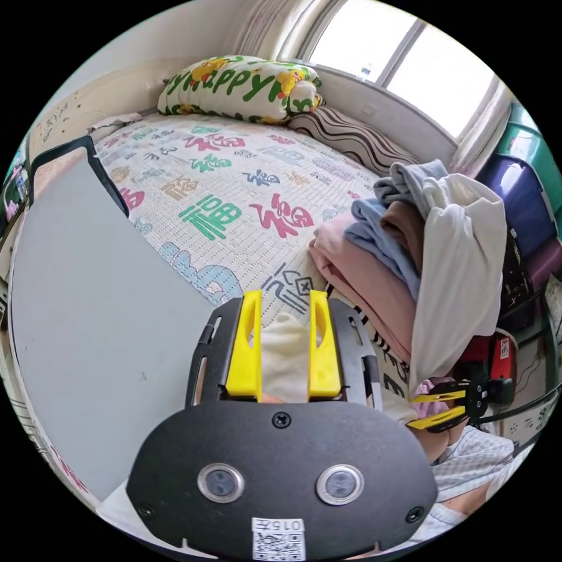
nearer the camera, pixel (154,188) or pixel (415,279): Pixel (415,279)
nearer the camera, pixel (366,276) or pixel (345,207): Pixel (366,276)
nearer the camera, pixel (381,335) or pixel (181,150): Pixel (381,335)
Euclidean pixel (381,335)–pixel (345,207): 35.3 cm
